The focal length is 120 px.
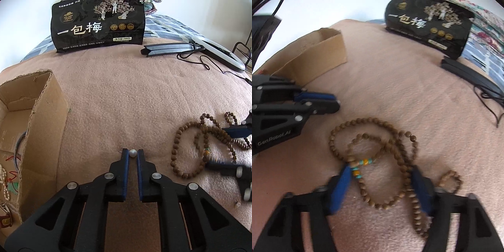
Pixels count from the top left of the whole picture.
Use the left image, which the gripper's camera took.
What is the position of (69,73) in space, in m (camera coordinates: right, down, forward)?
(-0.109, -0.100, 0.195)

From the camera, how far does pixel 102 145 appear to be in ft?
0.415

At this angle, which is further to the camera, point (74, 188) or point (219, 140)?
point (219, 140)

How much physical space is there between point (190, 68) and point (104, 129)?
8.75 inches

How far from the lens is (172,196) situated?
0.057 m

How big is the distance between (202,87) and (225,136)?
4.07 inches

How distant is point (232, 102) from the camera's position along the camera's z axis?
0.163 m

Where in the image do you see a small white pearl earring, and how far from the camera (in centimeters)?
[132,153], 12.0 centimeters

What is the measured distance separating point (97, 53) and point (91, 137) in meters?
0.205

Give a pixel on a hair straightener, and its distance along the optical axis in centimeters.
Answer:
(170,48), 22.0 centimeters

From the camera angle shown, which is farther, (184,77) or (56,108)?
(184,77)

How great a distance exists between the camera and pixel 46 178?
8.3 centimetres

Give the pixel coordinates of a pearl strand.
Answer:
(0,180)

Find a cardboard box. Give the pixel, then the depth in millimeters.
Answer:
(42, 124), 84 millimeters

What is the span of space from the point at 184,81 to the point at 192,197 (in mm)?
190

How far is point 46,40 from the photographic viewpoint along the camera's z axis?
0.429 metres

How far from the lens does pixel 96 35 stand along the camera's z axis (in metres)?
0.217

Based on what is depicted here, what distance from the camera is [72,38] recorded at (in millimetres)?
208

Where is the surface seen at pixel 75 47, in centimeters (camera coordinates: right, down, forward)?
(-12.9, -19.2, 22.9)

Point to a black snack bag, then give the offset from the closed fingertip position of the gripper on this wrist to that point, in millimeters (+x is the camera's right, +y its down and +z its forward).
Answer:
(98,25), offset (-75, -267, 72)

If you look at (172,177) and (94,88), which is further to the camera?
(94,88)

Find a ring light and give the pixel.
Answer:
(220, 52)

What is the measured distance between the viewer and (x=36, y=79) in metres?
0.107
